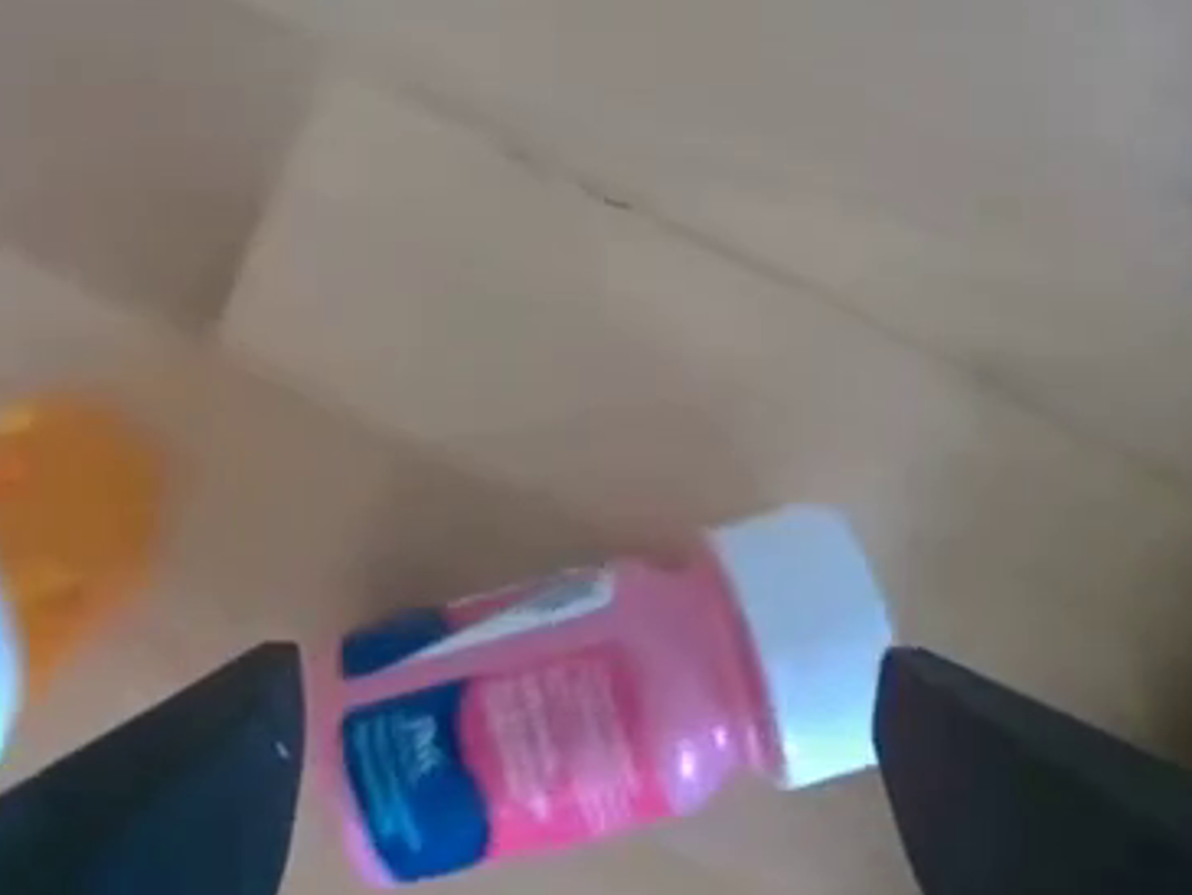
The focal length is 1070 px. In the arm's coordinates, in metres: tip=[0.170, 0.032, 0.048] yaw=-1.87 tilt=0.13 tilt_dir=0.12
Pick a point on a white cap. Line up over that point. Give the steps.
White cap: pixel (805, 641)
Going straight down, the gripper lands at: (593, 613)
Offset right in the image ≈ 0.026 m
Offset up in the image ≈ -0.002 m
Image right, in the arm's axes = (cos(yaw), sin(yaw)) = (cos(-1.87), sin(-1.87)) = (-0.295, -0.956)
Image up, in the arm's axes = (-sin(yaw), cos(yaw)) = (0.956, -0.295)
Move = offset right · image right + offset up · image up = 0.026 · (-0.295, -0.956) + (-0.002) · (0.956, -0.295) = (-0.010, -0.024) m
Target = tip + move = (0.170, 0.032) + (-0.010, -0.024) = (0.160, 0.008) m
Length of the move = √((-0.010)² + (-0.024)²) = 0.026 m
Lined up before moving (within 0.02 m)? 0.026 ≥ 0.02, so no
